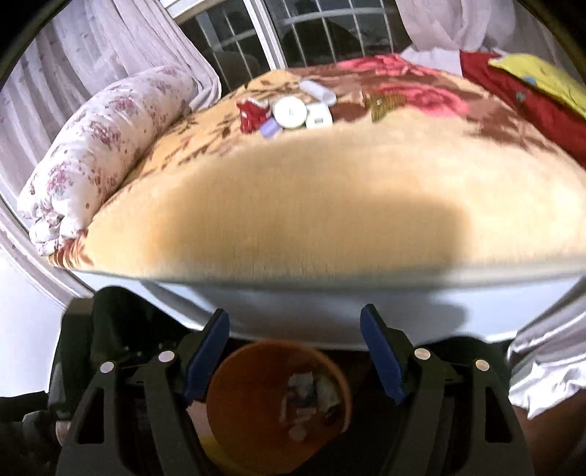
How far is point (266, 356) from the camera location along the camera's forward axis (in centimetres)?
40.1

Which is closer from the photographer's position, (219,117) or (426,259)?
(426,259)

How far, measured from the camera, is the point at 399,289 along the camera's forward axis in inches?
6.99

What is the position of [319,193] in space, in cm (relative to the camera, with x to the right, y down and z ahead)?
(1.8, -4.3, 15.7)

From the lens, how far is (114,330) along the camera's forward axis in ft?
0.765

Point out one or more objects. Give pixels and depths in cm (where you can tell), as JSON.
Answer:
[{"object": "rolled floral quilt", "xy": [95, 146]}, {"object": "trash", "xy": [293, 113], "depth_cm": 27.7}, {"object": "red cloth", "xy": [513, 98]}]

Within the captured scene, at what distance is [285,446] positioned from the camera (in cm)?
38.2

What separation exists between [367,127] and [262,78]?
51.6 centimetres

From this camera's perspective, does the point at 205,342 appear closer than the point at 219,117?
Yes

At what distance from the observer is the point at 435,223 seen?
0.406 feet

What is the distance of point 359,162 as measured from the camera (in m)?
0.165

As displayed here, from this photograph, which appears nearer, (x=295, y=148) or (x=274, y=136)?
(x=295, y=148)

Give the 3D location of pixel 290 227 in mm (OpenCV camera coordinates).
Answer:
(-3, -18, 155)

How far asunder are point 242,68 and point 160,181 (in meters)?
0.708

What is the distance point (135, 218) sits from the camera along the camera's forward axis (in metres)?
0.245

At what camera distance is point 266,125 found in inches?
12.07

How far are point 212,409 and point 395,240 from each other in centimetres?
39.0

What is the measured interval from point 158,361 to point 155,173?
1.343 ft
